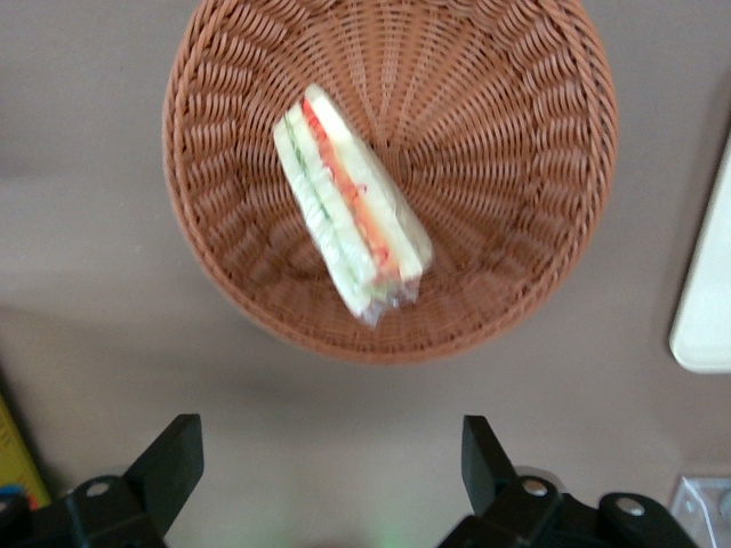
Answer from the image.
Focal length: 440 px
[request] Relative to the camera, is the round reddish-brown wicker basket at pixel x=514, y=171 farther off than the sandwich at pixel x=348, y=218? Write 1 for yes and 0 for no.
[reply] 1
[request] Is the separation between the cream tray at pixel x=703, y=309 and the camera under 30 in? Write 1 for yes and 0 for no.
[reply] 1
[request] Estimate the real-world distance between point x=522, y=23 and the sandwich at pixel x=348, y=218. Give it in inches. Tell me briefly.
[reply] Straight-line distance, point x=522, y=23 to the sandwich at pixel x=348, y=218: 6.2 in.
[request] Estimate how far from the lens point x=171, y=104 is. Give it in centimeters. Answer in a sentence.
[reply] From the viewpoint of this photo, point x=171, y=104 is 27.3 cm away.
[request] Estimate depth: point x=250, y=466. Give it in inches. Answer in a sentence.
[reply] The distance between the lens and point x=250, y=466 is 18.9 in.
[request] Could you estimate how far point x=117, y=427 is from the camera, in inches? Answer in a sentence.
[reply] The depth of point x=117, y=427 is 18.2 in.
